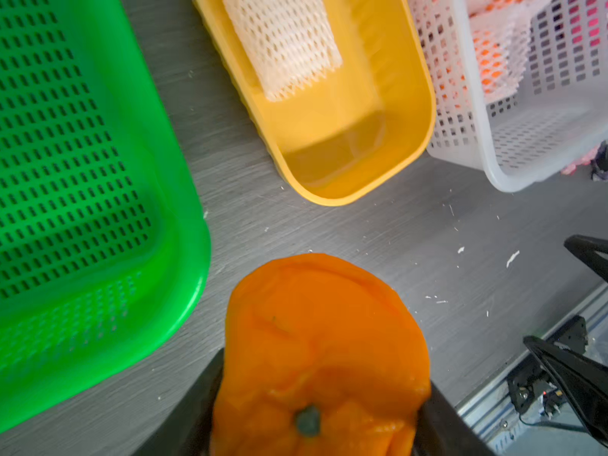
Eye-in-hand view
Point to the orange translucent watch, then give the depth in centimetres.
Not in the image.
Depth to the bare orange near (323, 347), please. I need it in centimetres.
6.5
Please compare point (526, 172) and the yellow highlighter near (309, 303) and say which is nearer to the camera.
Not in this picture.
